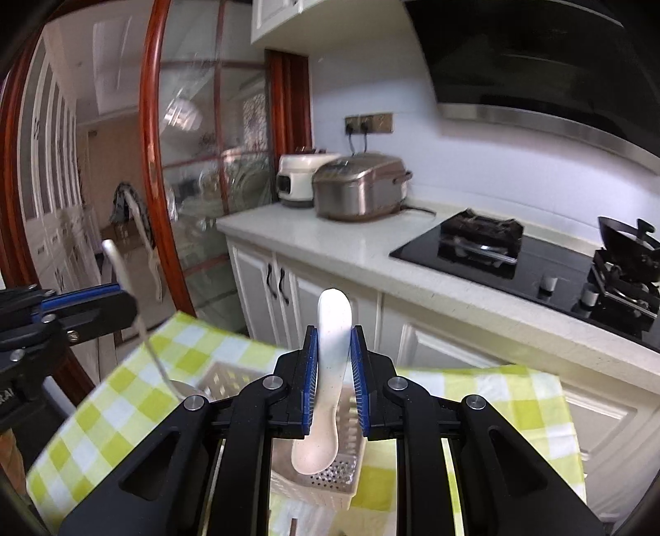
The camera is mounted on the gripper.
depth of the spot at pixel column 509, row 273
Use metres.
Around 0.434 m.

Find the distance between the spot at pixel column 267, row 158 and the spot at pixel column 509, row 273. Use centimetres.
That's roughly 126.6 cm.

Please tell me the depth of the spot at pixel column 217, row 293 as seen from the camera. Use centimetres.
About 125.4 cm from the camera.

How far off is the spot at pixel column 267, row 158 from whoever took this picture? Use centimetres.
Depth: 126.6 cm.

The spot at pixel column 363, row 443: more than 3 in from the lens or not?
Yes

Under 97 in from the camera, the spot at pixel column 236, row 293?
Yes

